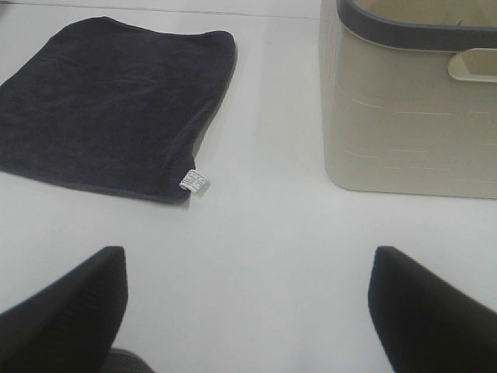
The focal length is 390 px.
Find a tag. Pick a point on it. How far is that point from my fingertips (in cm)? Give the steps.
Where the fingertips would meet: at (249, 274), depth ≈ 12.0 cm
Tag: at (195, 183), depth ≈ 43.1 cm
Forward = object depth - fingertip depth = 43.1 - 12.0 = 31.1 cm
Right of the fingertips ≈ -6.0 cm
Down from the fingertips ≈ -2.0 cm
Total distance = √(forward² + right² + down²) = √(31.1² + (-6.0)² + (-2.0)²) = 31.7 cm
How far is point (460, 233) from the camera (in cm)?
39.8
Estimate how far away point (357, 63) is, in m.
0.307
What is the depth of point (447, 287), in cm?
9.1
